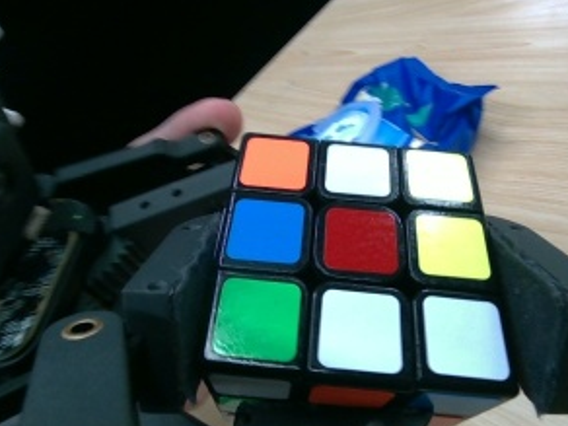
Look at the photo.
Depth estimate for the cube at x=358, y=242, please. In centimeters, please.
8.2 cm, roughly.

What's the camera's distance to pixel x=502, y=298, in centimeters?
About 7.7 cm.

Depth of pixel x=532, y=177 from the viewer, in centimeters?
I'd estimate 23.5 cm.

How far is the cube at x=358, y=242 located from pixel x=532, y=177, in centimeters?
roughly 20.2 cm

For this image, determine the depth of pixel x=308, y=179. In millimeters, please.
Close to 92 mm.

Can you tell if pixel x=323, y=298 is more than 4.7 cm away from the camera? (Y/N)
Y.

